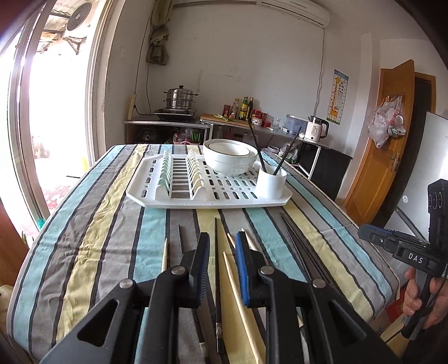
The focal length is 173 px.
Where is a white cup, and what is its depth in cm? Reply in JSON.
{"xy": [272, 182], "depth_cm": 37.7}
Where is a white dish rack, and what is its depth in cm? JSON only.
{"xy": [210, 203], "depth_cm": 34.9}
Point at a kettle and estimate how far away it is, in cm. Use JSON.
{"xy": [316, 129], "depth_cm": 128.6}
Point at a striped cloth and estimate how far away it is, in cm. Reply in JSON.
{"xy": [98, 224], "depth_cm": 25.0}
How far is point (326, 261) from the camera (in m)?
0.257
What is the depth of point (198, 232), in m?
0.288
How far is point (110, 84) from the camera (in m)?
0.845
